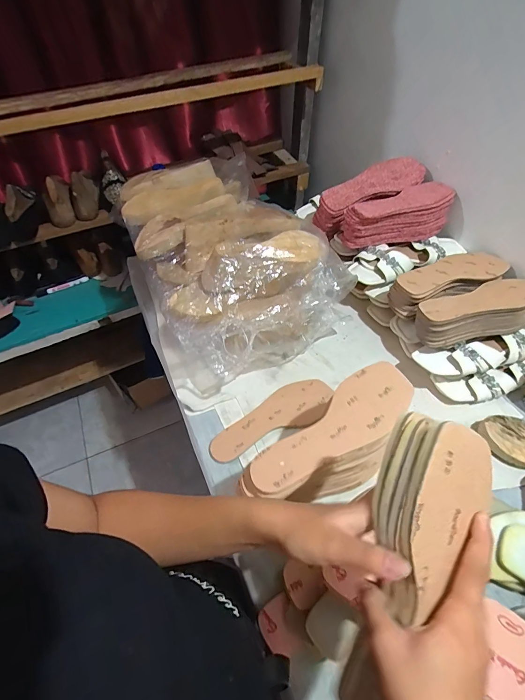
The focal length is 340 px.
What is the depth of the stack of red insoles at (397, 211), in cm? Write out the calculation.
Endpoints: (340, 233), (454, 200)
Physical size ≈ 25.8 cm
Size in pixels = √((454 - 340)² + (233 - 200)²) = 119 px
Distance = focal length × physical size / size in pixels = 340 × 25.8 / 119 = 73.7 cm
